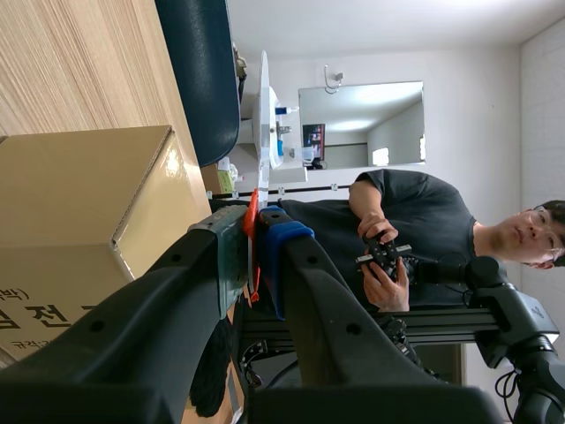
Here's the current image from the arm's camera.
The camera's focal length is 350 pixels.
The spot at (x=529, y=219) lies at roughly 959 mm from the camera.
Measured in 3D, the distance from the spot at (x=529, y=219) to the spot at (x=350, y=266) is 523 mm.
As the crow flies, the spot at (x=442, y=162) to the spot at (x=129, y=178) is 2555 mm.
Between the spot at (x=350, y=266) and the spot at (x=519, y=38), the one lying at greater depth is the spot at (x=519, y=38).
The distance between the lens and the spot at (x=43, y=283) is 151 mm.
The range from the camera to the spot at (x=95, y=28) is 305 mm.
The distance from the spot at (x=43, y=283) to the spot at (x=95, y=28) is 256 mm.
